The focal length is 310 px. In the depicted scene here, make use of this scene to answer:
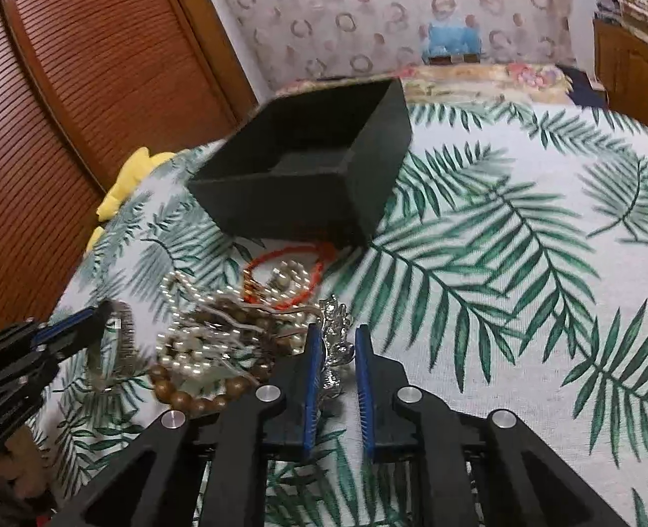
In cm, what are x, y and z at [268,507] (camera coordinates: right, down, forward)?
(-2.6, 11.0, 10.5)

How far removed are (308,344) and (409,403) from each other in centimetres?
4.4

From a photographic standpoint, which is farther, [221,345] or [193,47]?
[193,47]

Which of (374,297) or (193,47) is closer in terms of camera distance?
(374,297)

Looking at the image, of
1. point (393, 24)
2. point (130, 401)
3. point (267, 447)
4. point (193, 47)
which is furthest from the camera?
point (393, 24)

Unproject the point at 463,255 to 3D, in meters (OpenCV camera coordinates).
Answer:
(0.075, -0.004, 0.153)

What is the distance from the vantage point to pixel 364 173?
160mm

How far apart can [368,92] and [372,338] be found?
18.8cm

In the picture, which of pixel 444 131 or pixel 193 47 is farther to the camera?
pixel 193 47

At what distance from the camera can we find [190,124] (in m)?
1.101

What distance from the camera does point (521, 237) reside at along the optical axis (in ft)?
0.476

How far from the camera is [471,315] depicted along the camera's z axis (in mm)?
131

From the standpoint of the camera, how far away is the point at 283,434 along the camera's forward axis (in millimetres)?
69

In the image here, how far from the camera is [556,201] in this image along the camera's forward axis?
5.82 inches

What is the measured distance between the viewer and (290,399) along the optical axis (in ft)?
0.266

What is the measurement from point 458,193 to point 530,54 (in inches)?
78.55

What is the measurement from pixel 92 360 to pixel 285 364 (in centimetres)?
15.2

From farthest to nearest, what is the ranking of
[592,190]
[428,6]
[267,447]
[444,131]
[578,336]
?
1. [428,6]
2. [444,131]
3. [592,190]
4. [578,336]
5. [267,447]

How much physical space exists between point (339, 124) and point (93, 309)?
0.243 meters

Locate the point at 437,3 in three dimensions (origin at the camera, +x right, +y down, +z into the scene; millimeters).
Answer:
(662, -1570, 1258)

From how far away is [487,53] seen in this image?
1.375 metres

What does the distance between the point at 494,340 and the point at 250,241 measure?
0.176 meters

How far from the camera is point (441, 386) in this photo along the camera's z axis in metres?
0.117
